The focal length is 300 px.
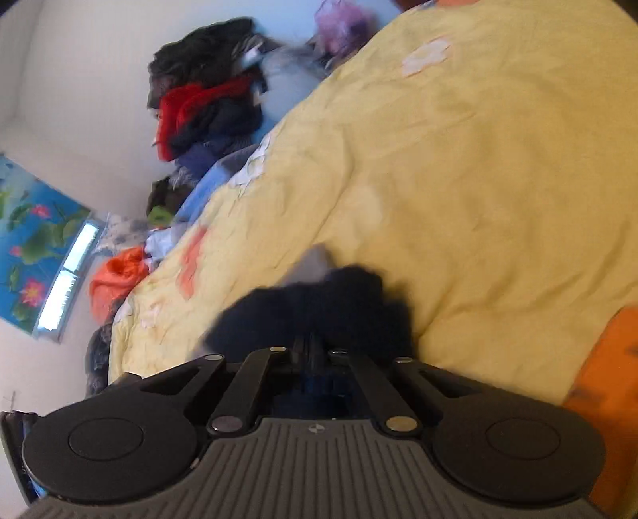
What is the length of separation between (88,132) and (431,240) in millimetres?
2908

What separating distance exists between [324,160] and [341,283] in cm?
16.7

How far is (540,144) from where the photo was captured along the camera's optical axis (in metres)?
0.104

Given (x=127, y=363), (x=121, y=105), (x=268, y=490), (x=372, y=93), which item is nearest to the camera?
(x=268, y=490)

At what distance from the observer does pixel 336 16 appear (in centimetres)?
114.9

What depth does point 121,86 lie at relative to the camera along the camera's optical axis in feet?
5.178

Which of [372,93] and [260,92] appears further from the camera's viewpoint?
[260,92]

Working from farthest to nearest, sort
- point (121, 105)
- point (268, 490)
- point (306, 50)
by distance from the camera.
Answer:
point (121, 105)
point (306, 50)
point (268, 490)

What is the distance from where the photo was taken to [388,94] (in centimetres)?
22.7

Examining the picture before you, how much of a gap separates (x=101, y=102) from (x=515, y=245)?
272.7 centimetres

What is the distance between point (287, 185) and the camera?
30.7 centimetres

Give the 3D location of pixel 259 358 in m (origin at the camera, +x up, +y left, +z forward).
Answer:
(-0.028, 0.018, 0.088)

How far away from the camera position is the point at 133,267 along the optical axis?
0.871 metres

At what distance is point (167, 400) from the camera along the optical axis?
6.1cm

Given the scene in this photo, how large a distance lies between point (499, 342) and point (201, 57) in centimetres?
178.1

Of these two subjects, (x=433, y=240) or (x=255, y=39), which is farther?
(x=255, y=39)

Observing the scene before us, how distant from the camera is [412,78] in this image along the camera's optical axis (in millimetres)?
210

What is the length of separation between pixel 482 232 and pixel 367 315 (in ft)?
0.213

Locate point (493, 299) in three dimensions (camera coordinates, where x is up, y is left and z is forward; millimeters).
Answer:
(-13, -71, 103)

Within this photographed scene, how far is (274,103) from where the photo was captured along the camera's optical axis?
1320 mm

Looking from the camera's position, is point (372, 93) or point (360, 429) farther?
point (372, 93)

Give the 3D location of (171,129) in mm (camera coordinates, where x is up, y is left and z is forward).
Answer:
(724, 760, 1301)

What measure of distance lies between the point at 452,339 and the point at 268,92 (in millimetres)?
1533
